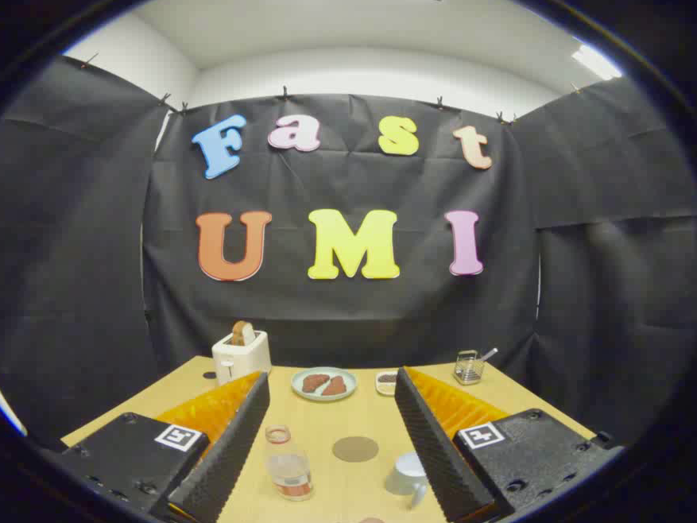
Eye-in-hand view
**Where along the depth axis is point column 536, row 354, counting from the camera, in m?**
0.943 metres

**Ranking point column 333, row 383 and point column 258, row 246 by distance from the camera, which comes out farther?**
point column 258, row 246

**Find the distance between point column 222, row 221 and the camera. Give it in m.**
0.945 metres

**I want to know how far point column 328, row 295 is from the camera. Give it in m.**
0.947 metres

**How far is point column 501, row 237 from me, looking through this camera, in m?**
1.033 metres

